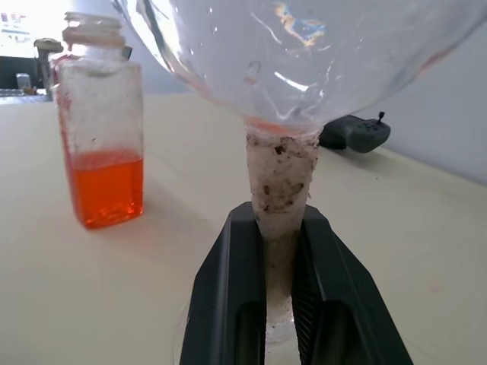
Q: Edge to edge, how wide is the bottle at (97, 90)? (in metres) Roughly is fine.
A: About 0.06 metres across.
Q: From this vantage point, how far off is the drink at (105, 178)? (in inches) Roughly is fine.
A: Around 10 inches.
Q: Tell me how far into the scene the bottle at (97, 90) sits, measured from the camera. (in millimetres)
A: Estimated at 209 millimetres.
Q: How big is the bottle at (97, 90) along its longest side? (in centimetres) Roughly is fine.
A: It comes to about 16 centimetres.
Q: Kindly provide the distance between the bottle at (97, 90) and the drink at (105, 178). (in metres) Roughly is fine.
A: Roughly 0.07 metres.
